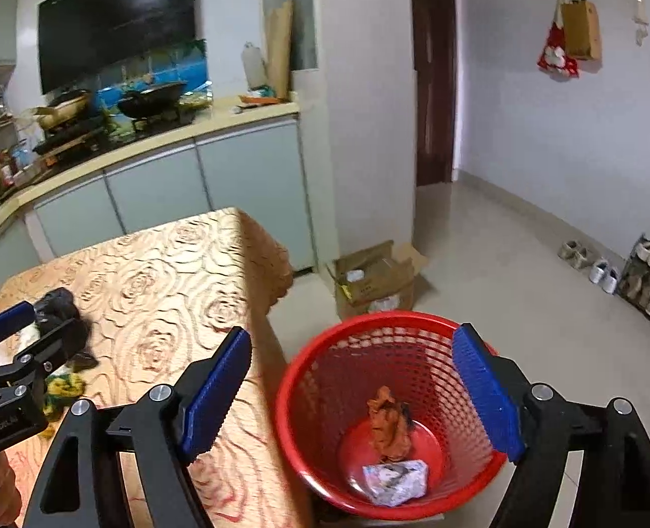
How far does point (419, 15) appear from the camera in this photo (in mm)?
1467

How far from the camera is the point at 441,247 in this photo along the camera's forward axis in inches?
60.59

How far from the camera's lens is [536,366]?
879 millimetres

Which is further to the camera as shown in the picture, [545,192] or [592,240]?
[545,192]

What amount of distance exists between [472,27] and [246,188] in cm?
186.6

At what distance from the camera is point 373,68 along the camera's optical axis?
783 mm

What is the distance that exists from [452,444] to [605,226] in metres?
1.69

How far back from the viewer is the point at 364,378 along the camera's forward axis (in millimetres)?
340

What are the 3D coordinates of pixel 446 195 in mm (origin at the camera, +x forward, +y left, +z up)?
(2039, -853, 481)

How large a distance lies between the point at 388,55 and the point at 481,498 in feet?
4.28

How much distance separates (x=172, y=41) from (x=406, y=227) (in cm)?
137.5

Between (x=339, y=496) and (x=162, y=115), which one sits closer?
(x=339, y=496)

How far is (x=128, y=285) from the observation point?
389 millimetres

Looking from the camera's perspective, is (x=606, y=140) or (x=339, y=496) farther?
(x=606, y=140)

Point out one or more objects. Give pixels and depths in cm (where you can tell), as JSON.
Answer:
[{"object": "open brown cardboard box", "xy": [375, 278], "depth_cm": 103.4}, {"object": "red mesh plastic basket", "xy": [303, 404]}, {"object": "orange crumpled peel", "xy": [387, 424], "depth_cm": 32.5}, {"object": "silvery foil packet", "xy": [395, 475], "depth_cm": 29.1}]

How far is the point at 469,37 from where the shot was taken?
1544mm

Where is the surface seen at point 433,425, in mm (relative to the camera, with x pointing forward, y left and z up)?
(349, -136, -212)

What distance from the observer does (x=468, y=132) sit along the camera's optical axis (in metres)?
1.97
